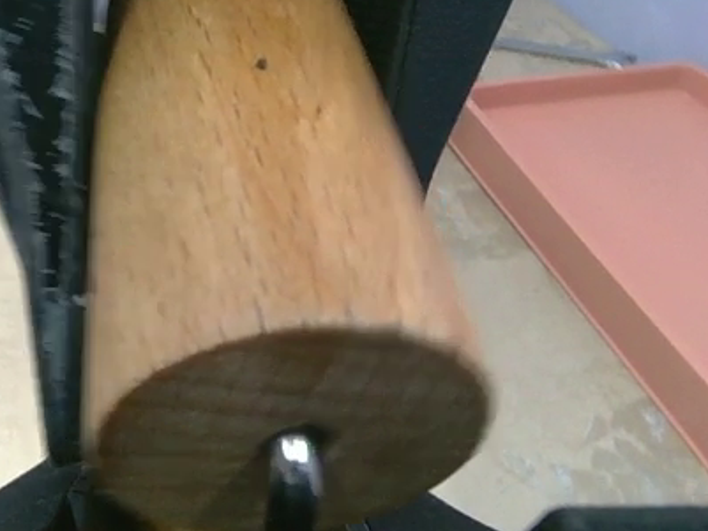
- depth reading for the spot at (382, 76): 9 centimeters
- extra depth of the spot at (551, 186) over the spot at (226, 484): 52 centimeters
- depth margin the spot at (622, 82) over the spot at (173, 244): 61 centimeters
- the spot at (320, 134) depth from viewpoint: 7 centimeters
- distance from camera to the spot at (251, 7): 7 centimeters
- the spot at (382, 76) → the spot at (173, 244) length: 4 centimeters
